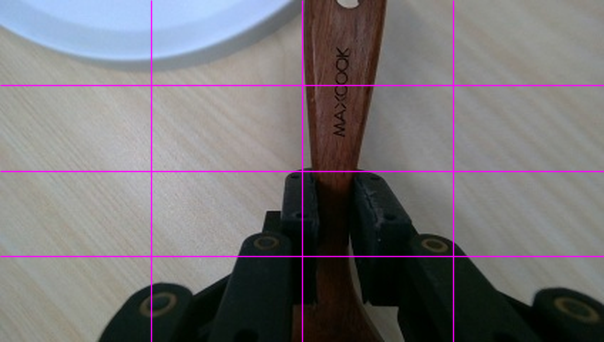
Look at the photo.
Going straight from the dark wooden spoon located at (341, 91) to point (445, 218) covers 77 millimeters.
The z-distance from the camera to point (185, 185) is 134 millimeters.
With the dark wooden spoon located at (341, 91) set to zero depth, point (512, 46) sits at 40 millimeters.
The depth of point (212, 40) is 121 millimeters.
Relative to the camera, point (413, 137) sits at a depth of 128 millimeters.
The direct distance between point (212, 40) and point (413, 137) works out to 90 millimeters.
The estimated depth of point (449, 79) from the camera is 127 millimeters.
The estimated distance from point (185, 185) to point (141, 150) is 25 millimeters.
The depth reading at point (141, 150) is 135 millimeters.
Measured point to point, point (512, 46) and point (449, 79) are 28 millimeters apart.
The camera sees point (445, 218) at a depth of 128 millimeters.
